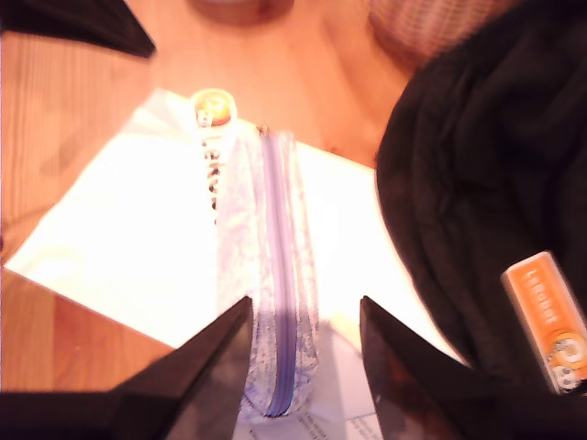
How far from the camera would you say the thin purple zipper located at (x=278, y=275) is? 9.0 inches.
distance camera the surface at (x=87, y=129) 15.2 inches.
From this vantage point, how far off is the surface at (x=8, y=232)? 12.9 inches.
i need the depth for the surface at (x=447, y=294) 11.8 inches.
Can you tell me which is farther away, the surface at (x=351, y=213) or the surface at (x=515, y=411)? The surface at (x=351, y=213).
How far back from the lens is the surface at (x=8, y=96)? 15.9 inches.
Along the viewing direction, how far away is the surface at (x=442, y=33)? 15.9 inches.
